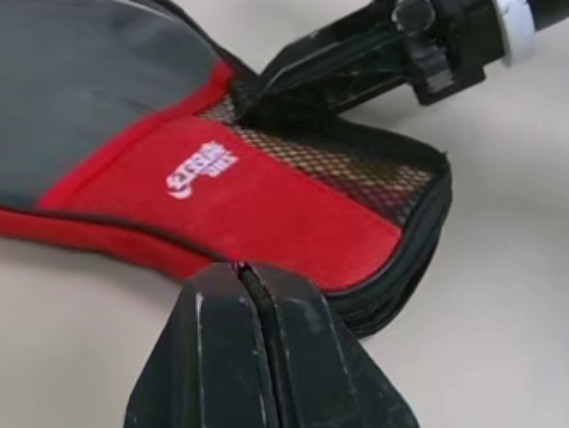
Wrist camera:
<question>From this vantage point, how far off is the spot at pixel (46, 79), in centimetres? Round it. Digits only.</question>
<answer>30</answer>
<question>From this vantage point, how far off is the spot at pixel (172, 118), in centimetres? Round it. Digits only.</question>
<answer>29</answer>
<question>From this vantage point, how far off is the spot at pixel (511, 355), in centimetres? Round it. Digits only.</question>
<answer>25</answer>
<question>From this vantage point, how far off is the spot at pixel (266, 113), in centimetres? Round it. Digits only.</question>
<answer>29</answer>
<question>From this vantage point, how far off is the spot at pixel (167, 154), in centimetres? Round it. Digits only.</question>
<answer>26</answer>
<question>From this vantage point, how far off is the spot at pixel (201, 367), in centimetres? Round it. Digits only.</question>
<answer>7</answer>
